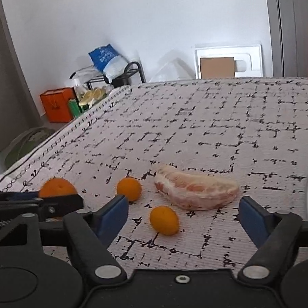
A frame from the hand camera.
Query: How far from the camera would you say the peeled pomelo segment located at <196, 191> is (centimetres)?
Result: 21.4
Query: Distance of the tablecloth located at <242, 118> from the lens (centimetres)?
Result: 33.2
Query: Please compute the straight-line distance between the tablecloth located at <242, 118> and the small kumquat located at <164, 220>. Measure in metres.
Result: 0.191
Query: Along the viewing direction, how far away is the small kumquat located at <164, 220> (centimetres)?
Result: 19.5
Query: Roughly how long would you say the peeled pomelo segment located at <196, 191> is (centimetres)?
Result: 7.8
